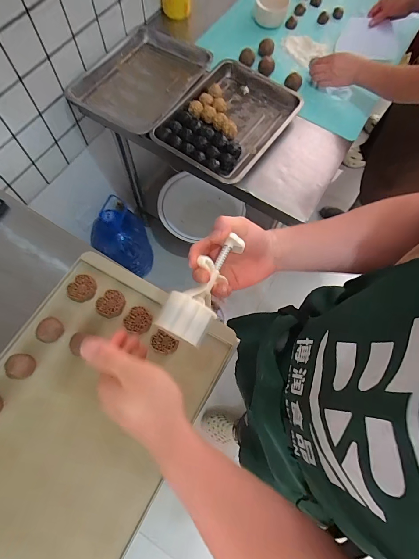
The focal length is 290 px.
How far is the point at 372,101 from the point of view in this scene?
0.83m

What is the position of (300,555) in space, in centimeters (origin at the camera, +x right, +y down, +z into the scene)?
(7.3, 22.3, 23.9)

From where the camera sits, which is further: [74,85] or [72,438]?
[74,85]

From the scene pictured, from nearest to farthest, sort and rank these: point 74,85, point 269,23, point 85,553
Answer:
1. point 85,553
2. point 74,85
3. point 269,23

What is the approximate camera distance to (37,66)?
725 millimetres

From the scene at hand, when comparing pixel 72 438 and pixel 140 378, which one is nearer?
pixel 140 378

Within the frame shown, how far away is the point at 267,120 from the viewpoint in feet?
2.71

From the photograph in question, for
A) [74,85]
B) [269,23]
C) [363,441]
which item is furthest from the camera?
[269,23]

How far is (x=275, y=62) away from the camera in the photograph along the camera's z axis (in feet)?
2.75

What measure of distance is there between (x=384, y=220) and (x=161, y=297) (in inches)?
17.07

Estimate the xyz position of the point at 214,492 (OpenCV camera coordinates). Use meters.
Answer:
(0.004, 0.184, 0.255)

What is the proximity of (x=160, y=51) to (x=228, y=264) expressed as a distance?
0.82 metres

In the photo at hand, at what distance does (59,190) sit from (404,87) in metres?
1.09

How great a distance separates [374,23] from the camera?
80.7 centimetres

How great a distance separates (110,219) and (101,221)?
34mm

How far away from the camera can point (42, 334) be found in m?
0.57

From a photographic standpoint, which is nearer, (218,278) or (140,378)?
(140,378)

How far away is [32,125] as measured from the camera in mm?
814

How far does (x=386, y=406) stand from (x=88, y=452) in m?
0.56

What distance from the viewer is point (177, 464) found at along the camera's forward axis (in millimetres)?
262

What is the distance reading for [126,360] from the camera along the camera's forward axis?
293mm

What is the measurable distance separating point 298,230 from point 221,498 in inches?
13.03

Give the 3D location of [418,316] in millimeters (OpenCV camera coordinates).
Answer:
(166, 29, 234)
